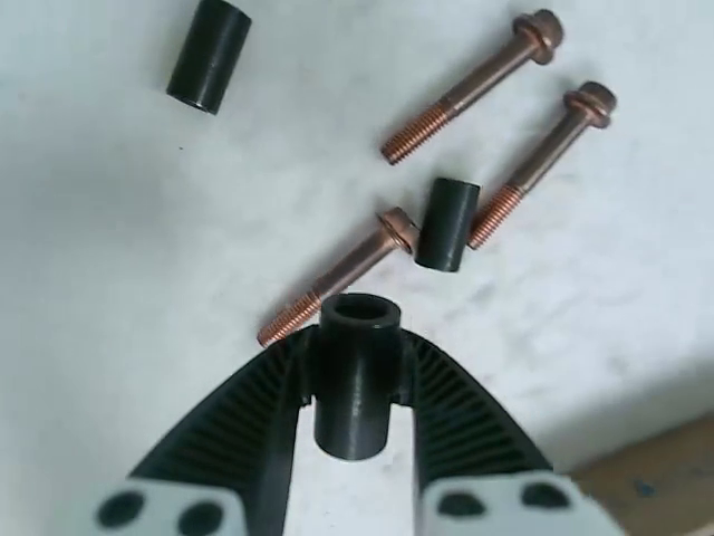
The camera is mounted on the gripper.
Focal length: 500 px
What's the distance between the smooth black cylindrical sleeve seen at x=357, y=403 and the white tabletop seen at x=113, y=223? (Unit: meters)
0.119
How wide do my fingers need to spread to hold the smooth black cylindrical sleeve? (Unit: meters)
0.021
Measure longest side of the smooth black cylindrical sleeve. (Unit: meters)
0.042
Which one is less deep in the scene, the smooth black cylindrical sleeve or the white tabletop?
smooth black cylindrical sleeve
